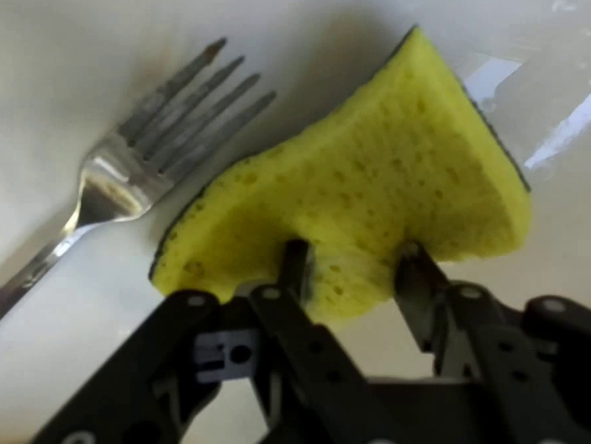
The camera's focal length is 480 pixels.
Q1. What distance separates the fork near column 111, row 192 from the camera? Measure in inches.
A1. 6.1 inches

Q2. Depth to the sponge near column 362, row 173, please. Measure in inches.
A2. 5.4 inches

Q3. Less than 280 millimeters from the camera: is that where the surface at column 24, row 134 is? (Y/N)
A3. Y

